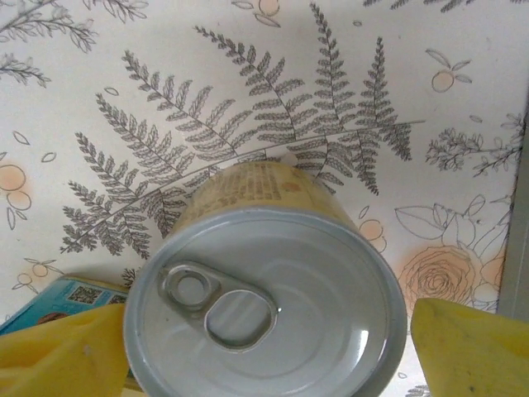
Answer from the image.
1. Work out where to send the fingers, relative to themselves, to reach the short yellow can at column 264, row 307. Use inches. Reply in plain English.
Go 0.1 inches left, 0.4 inches up and 0.3 inches back.
